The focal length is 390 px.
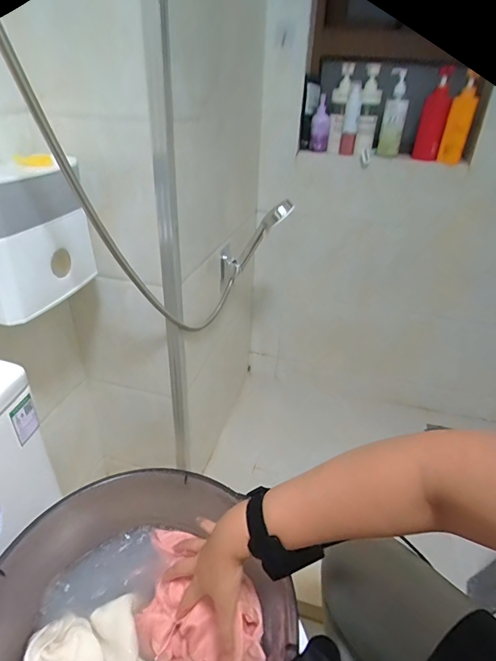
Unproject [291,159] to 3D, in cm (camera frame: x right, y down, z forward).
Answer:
(15.5, -60.7, 136.7)

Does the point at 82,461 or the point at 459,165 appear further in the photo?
the point at 459,165

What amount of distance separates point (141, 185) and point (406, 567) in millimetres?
749

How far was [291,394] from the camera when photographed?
1.841 m

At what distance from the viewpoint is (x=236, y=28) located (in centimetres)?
118.9

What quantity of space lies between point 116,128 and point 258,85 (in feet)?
2.763

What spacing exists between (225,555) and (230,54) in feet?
4.609

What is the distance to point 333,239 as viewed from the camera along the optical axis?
131.2 cm

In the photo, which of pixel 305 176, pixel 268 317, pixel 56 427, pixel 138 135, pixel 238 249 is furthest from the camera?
pixel 268 317

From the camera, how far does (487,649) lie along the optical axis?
1.420 feet

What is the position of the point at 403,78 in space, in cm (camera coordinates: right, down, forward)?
(53.4, -86.9, 133.2)

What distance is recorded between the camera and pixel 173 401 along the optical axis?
0.992 m

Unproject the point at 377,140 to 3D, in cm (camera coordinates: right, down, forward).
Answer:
(47.4, -69.6, 141.4)

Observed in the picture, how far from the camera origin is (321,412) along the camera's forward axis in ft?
6.004

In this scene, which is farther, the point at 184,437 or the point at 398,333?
the point at 398,333

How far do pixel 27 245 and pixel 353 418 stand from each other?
154.1 cm

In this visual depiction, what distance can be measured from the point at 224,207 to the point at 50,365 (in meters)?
0.613

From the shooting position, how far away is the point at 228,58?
126.1 cm

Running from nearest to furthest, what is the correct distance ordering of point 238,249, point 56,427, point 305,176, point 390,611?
point 390,611 < point 56,427 < point 238,249 < point 305,176

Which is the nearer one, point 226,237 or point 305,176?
point 226,237

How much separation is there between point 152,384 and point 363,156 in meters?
1.098

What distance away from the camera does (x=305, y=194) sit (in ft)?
4.380

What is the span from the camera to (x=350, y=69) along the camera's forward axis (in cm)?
130.2
